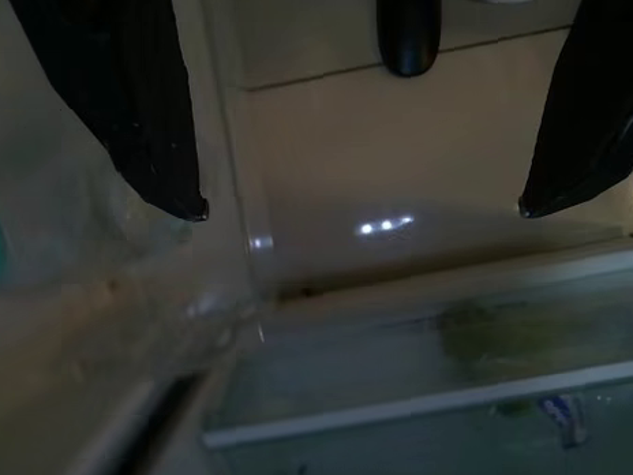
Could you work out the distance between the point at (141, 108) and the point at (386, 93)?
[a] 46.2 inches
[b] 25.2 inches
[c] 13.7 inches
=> b
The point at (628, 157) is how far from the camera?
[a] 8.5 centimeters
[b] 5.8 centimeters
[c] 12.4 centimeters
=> a
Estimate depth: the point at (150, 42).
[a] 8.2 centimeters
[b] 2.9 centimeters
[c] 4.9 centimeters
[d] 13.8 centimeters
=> a
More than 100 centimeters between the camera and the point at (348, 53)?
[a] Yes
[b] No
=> b
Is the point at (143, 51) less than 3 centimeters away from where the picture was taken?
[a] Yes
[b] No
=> b
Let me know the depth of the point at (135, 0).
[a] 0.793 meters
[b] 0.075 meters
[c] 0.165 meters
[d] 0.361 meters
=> b
